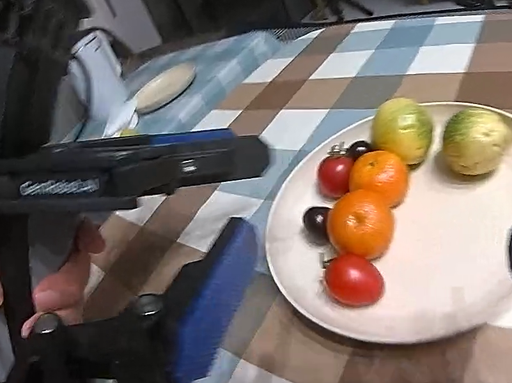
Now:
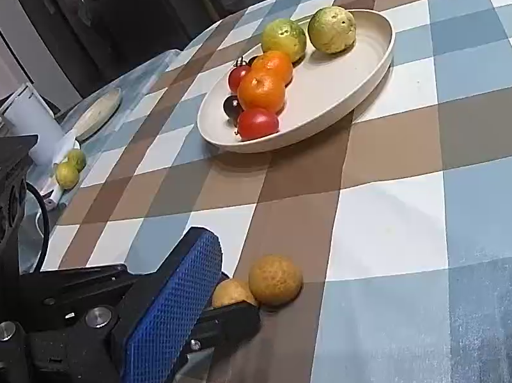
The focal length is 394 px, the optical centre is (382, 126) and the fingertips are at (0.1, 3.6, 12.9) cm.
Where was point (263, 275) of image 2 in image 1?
out of view
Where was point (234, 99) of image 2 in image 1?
[321, 214]
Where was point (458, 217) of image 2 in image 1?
out of view
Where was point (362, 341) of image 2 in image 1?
out of view
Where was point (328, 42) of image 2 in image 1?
[470, 165]
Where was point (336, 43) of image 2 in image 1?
[479, 167]
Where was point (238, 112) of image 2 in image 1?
[325, 241]
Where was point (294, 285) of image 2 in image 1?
out of view
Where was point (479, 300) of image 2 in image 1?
out of view
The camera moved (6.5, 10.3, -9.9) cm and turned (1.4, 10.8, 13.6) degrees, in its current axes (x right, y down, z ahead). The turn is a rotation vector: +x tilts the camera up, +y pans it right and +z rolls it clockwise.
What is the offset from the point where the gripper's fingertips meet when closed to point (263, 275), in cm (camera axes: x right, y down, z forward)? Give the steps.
Match in image 1: out of view, so can't triangulate
Depth by eye ≈ 18.4 cm
Right of the camera ≈ -6.0 cm
Down from the camera ≈ 7.6 cm
From the fingertips = (right, down, depth) − fingertips = (-6.0, 7.6, 18.4) − (0.1, 3.6, 12.9) = (-6.1, 4.0, 5.5) cm
Between the fingers? no
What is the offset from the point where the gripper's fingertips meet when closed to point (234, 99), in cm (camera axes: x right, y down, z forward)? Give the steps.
Match in image 1: (321, 214)
Lens distortion: small
Without the rotation = (321, 214) rotated by (-1.4, -10.8, -13.6) degrees = (267, 250)
Parallax in y = 250 − 99 = 151 px
Pixels from centre = 250 − 126 = 124 px
Depth = (focal length × move down − pixels from centre × move ahead) / parallax = (394 × 10.3 − 124 × (-9.9)) / 151 = (4058.2 − (-1227.6)) / 151 = 5285.8 / 151 = 35.0 cm
Right of the camera ≈ -13.9 cm
Down from the camera ≈ -2.5 cm
From the fingertips = (right, down, depth) − fingertips = (-13.9, -2.5, 35.0) − (0.1, 3.6, 12.9) = (-14.0, -6.1, 22.1) cm
Between the fingers? no
